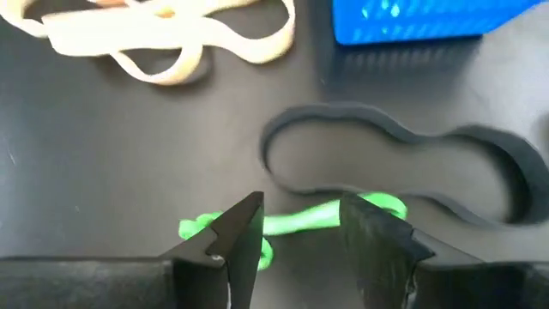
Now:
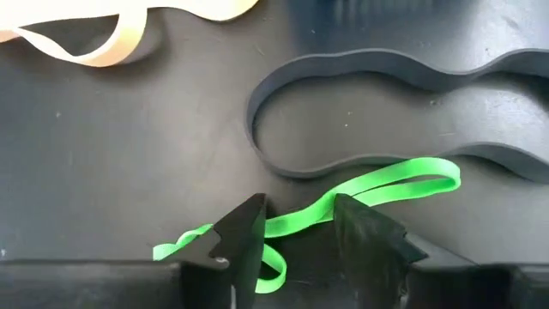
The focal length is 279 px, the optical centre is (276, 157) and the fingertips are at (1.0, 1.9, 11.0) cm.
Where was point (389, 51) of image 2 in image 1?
[376, 110]
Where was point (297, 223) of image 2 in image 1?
[287, 226]
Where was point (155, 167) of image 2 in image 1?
[184, 167]
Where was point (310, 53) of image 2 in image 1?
[317, 101]
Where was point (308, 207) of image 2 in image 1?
[296, 215]
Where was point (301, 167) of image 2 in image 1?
[295, 184]
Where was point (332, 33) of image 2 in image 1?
[338, 85]
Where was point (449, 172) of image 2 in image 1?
[397, 207]
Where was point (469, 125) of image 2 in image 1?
[428, 175]
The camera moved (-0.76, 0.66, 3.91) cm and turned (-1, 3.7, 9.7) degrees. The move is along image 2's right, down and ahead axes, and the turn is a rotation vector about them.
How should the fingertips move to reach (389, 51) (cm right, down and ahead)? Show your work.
Match in image 1: (376, 110)
Lens distortion: small
With the camera's turn undone = (376, 110) rotated by (1, -3.7, -9.7) degrees = (347, 92)
Disparity in x = 347 - 389 = -42 px
Pixels from centre = 347 - 276 = 71 px
Depth = (focal length * move right - pixels from centre * move ahead) / disparity = (279 * (-0.76) - 71 * 3.91) / (-42) = (-212.04 - 277.61) / (-42) = -489.65 / (-42) = 11.7 cm
Right of the camera = (x - centre x) * depth / focal length = (389 - 276) * 11.7 / 279 = 4.7 cm
Down from the camera = (y - centre y) * depth / focal length = (51 - 157) * 11.7 / 279 = -4.4 cm
From the fingertips = (right, down, depth) - fingertips = (4.7, -4.4, 11.7) - (1.0, 1.9, 11.0) = (3.7, -6.3, 0.7) cm
Is that point where the fingertips would close? no
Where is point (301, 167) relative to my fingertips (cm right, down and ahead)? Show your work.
Match in image 1: (295, 184)
Lens distortion: small
With the camera's turn undone = (295, 184) rotated by (1, -3.7, -9.7) degrees = (281, 177)
Disparity in x = 281 - 301 = -20 px
Pixels from centre = 281 - 276 = 5 px
Depth = (focal length * move right - pixels from centre * move ahead) / disparity = (279 * (-0.76) - 5 * 3.91) / (-20) = (-212.04 - 19.55) / (-20) = -231.59 / (-20) = 11.6 cm
Right of the camera = (x - centre x) * depth / focal length = (301 - 276) * 11.6 / 279 = 1.0 cm
Down from the camera = (y - centre y) * depth / focal length = (167 - 157) * 11.6 / 279 = 0.4 cm
From the fingertips = (right, down, depth) - fingertips = (1.0, 0.4, 11.6) - (1.0, 1.9, 11.0) = (0.0, -1.5, 0.6) cm
Is that point where the fingertips would close? maybe
